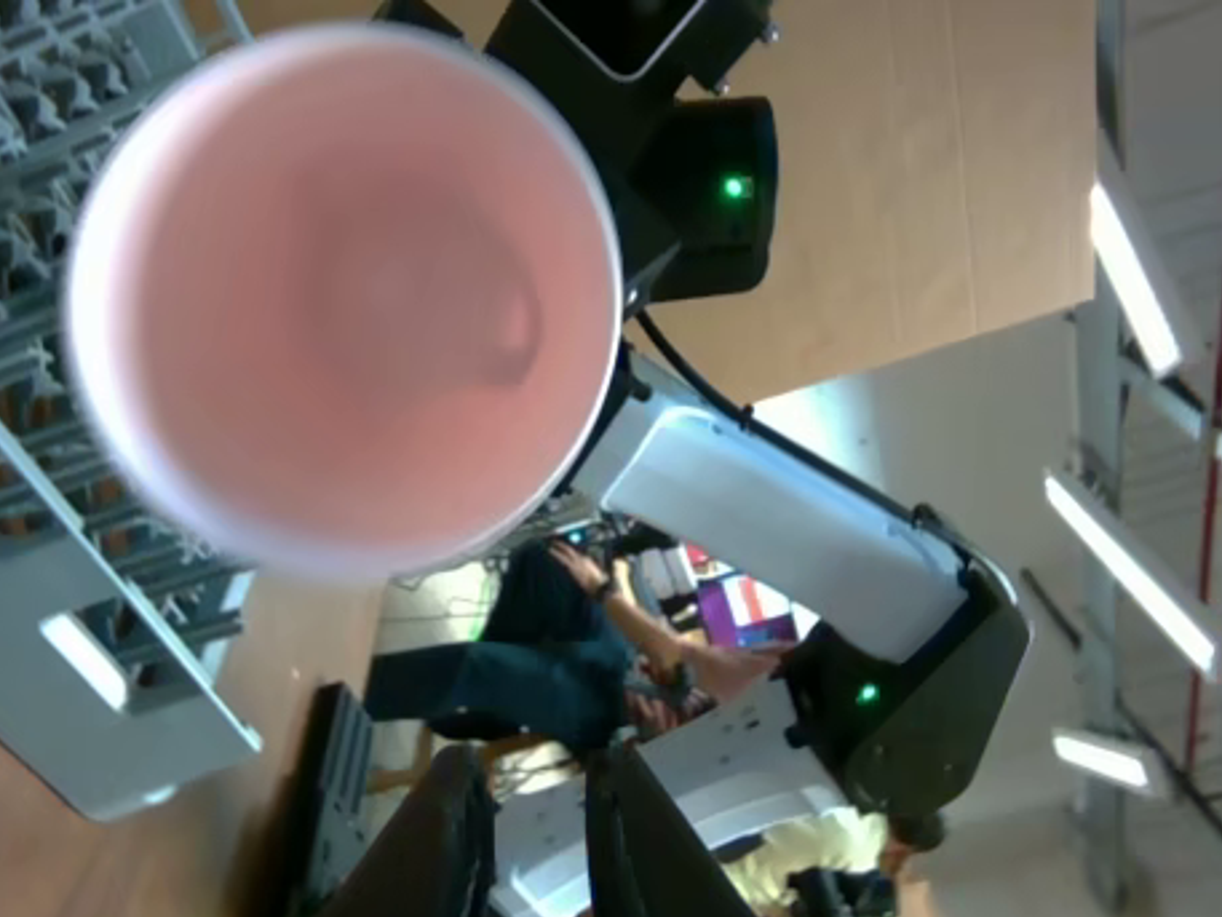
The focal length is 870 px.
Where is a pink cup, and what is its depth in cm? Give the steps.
Pixel: (343, 263)
Edges: (68, 300), (619, 300)
Apparent span = 619 - 68 = 551 px
Physical span: about 7.3 cm
Distance from the camera = focal length * physical span / apparent span = 870 * 7.3 / 551 = 11.5 cm
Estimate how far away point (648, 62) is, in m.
0.226
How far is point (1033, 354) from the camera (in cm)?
362.3
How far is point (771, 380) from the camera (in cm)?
94.6
